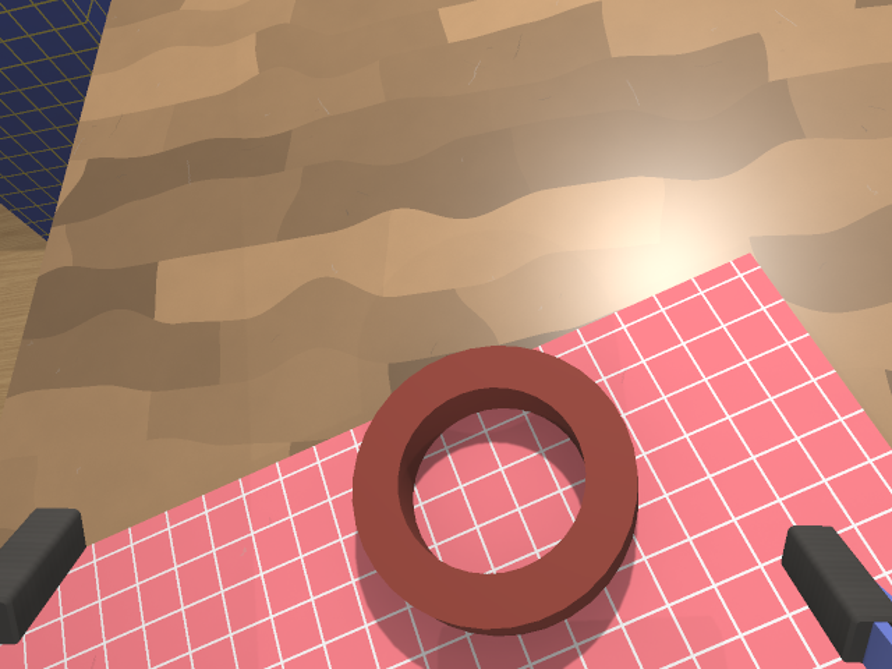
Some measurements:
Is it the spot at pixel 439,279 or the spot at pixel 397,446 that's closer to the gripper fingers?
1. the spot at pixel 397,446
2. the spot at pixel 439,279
1
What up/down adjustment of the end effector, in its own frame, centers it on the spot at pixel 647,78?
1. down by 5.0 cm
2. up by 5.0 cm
2
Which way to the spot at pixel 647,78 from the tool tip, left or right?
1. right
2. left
1
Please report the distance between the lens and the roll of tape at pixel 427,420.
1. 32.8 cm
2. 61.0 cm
1
